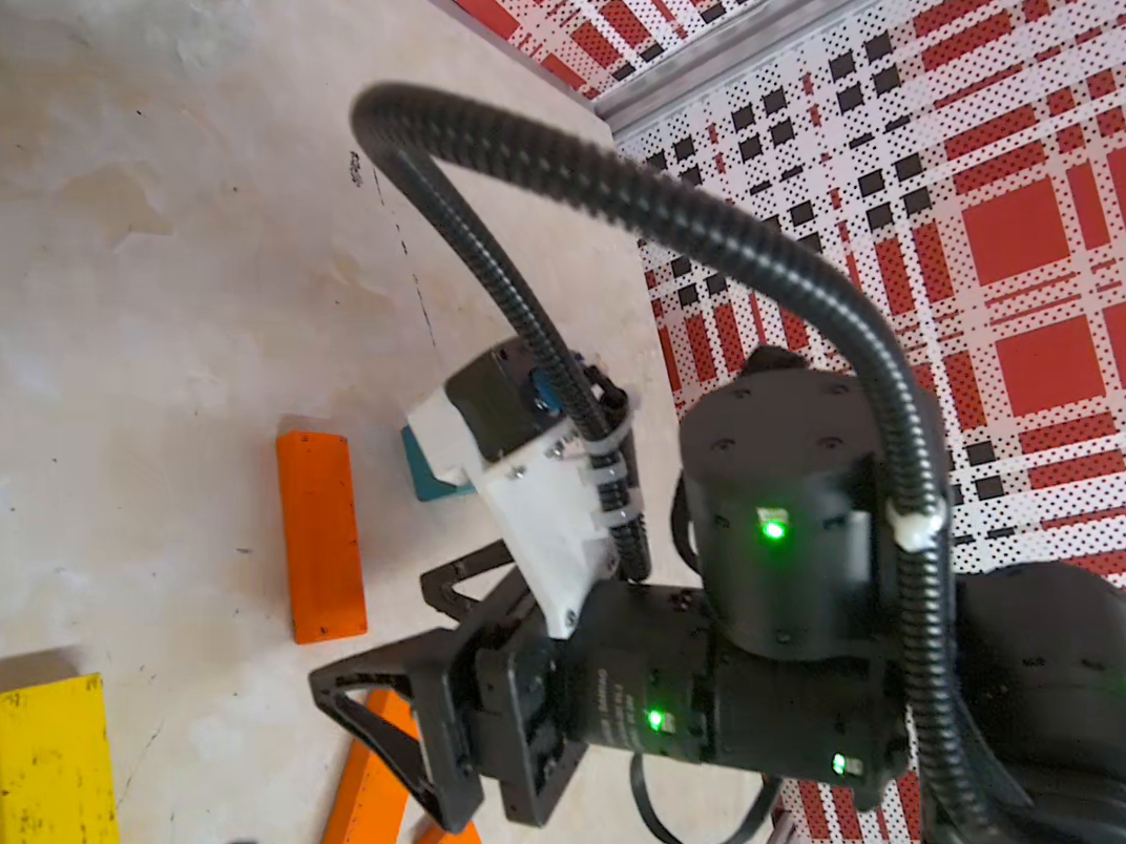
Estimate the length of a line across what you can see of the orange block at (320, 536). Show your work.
True size ≈ 8.7 cm
Edge pixels: (309, 431), (332, 638)
Size in pixels = √((332 − 309)² + (638 − 431)²) = 208 px
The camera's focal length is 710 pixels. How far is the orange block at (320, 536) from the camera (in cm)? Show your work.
Distance from the camera = focal length × true size / size in pixels = 710 × 8.7 / 208 = 29.7 cm
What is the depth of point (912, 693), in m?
0.180
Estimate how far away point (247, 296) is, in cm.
32.3
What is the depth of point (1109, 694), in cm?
19.0
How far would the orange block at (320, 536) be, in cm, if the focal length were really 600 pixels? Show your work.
Distance from the camera = focal length × true size / size in pixels = 600 × 8.7 / 208 = 25.1 cm
